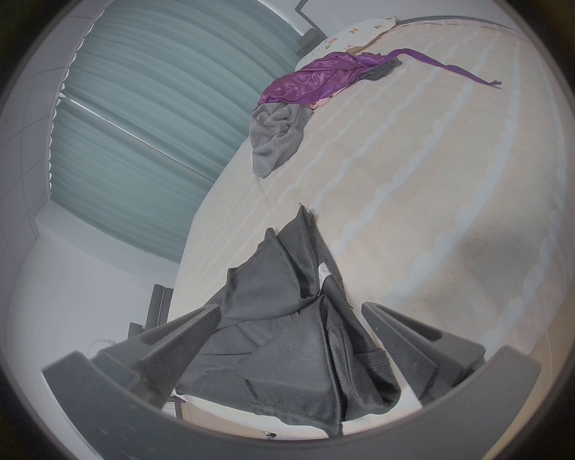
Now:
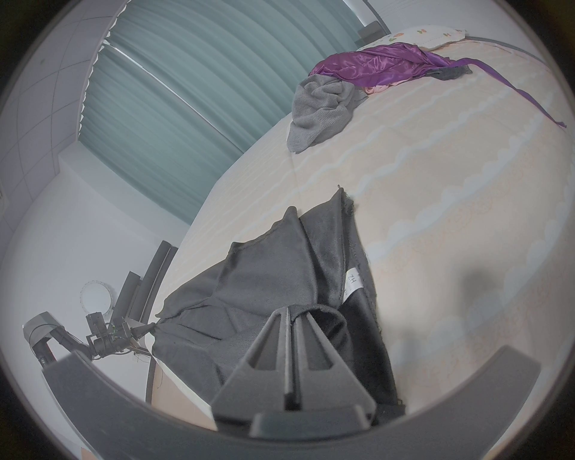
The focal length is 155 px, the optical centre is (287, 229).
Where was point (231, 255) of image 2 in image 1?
[230, 280]
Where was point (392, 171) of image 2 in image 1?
[338, 182]
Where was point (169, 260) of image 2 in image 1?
[167, 302]
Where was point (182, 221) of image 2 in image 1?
[170, 260]
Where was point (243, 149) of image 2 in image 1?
[212, 178]
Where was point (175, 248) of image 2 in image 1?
[170, 289]
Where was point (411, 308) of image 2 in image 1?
[367, 281]
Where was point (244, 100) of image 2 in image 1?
[204, 131]
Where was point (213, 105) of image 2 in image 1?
[176, 142]
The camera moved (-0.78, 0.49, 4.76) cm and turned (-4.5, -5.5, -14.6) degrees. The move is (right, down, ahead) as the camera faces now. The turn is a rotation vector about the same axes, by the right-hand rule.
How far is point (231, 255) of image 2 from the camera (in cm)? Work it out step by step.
Same point in image 1: (230, 280)
Lens distortion: small
With the camera's turn undone = (230, 280) rotated by (4.5, 5.5, 14.6) degrees = (238, 252)
Shift in x = 238 - 231 = 7 px, too small to triangulate
Estimated depth ~ 22.2 cm
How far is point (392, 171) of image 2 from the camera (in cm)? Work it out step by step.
Same point in image 1: (338, 182)
Lens distortion: too large to triangulate
Estimated depth ~ 14.1 cm
